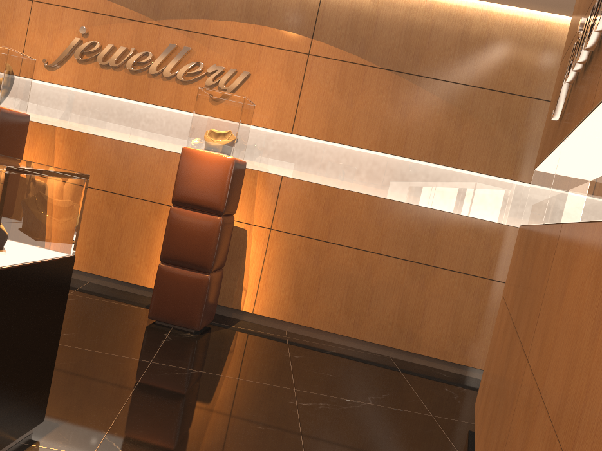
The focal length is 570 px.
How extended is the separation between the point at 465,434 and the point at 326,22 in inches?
146

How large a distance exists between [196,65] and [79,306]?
96.7 inches

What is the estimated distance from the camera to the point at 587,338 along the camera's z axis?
1252 mm

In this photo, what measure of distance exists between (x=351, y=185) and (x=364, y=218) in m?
0.33

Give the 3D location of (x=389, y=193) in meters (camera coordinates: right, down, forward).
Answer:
(0.81, -0.30, 5.28)

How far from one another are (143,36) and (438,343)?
13.2ft

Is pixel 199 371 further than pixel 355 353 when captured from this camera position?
No

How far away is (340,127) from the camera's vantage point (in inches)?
209

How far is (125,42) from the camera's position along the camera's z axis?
5.52 metres

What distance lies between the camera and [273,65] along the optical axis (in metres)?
5.36

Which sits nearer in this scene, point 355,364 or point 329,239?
point 355,364

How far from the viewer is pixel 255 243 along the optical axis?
17.9 feet

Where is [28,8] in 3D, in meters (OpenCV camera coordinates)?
(-2.68, -2.13, 5.62)

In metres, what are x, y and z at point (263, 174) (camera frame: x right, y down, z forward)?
(-0.35, -0.49, 5.40)

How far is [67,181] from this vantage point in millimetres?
2395

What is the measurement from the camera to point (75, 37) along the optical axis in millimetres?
5529

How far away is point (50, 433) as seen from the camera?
8.70ft

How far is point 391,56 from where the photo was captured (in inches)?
206

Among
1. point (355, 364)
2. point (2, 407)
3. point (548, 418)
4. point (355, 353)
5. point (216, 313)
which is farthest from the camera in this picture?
point (216, 313)

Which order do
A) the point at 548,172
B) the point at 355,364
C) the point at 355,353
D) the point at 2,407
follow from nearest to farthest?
the point at 2,407
the point at 548,172
the point at 355,364
the point at 355,353

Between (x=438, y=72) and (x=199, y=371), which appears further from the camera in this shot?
(x=438, y=72)

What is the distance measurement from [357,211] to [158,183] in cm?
193

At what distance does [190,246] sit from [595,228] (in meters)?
3.62
